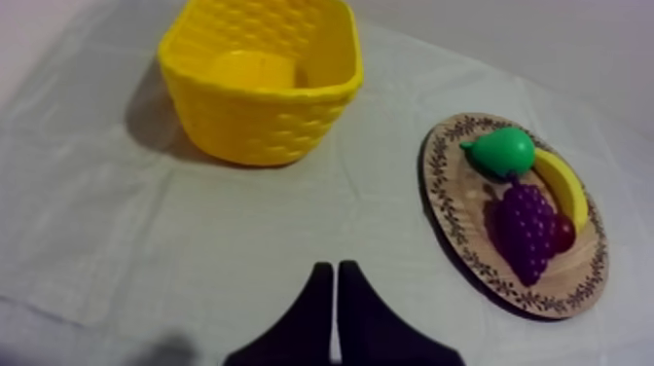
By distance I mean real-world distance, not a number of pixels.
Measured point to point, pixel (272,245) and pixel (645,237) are 56.8 centimetres apart.
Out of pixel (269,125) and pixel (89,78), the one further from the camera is pixel (89,78).
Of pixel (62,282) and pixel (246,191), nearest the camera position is pixel (62,282).
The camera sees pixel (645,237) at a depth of 43.8 centimetres.
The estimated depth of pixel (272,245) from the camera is 33.6 centimetres.
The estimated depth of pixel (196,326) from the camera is 27.3 centimetres.
